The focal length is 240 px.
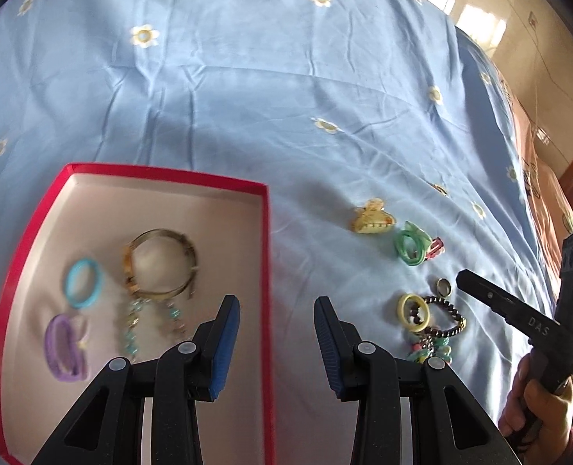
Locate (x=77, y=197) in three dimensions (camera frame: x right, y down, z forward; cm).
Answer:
(-20.3, -3.7, 16.8)

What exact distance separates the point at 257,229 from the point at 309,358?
11.4 centimetres

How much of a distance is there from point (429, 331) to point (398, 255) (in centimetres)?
8.7

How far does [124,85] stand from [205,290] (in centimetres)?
33.5

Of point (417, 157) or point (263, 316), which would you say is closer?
point (263, 316)

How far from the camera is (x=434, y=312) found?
0.21 metres

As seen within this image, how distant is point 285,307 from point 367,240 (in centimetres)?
11.4

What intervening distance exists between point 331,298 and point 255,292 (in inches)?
2.47

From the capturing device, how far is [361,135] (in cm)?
35.5

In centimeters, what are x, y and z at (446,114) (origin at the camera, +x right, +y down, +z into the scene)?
(38.2, -28.3, 42.8)

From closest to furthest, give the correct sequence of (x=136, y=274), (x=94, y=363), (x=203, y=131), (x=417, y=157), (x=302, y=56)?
(x=94, y=363) → (x=136, y=274) → (x=203, y=131) → (x=302, y=56) → (x=417, y=157)

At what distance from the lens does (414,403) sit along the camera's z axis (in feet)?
0.19

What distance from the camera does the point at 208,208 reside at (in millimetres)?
207

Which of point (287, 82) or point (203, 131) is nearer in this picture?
point (203, 131)

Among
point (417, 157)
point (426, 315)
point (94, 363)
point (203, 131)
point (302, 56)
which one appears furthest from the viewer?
point (417, 157)

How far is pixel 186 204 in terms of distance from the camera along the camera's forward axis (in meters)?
0.20

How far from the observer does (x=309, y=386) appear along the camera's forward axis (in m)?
0.14

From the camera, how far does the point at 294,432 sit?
0.392ft

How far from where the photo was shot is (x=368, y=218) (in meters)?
0.23

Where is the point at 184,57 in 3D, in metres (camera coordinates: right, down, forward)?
(-0.151, -0.272, 0.273)

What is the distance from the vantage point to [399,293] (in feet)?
0.68

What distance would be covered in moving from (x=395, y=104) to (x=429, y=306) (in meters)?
0.39
